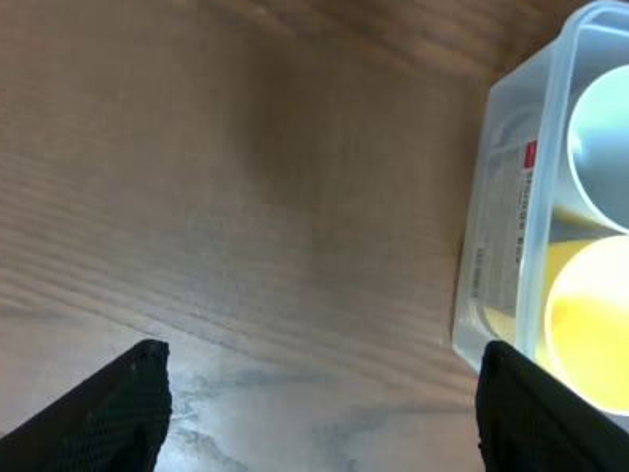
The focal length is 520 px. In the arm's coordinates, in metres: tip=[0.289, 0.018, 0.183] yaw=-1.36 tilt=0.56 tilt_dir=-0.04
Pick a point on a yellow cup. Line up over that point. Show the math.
Yellow cup: pixel (625, 306)
Going straight down, the gripper lands at: (259, 278)
Offset right in the image ≈ 0.162 m
Offset up in the image ≈ -0.008 m
Image right, in the arm's axes = (cos(yaw), sin(yaw)) = (cos(-1.36), sin(-1.36)) = (0.209, -0.978)
Image up, in the arm's axes = (-sin(yaw), cos(yaw)) = (0.978, 0.209)
Move = offset right · image right + offset up · image up = 0.162 · (0.209, -0.978) + (-0.008) · (0.978, 0.209) = (0.026, -0.160) m
New position = tip + move = (0.289, 0.018) + (0.026, -0.160) = (0.315, -0.142) m
Length of the move = √(0.026² + (-0.160)²) = 0.162 m
Lined up before moving (within 0.02 m)? 0.162 ≥ 0.02, so no
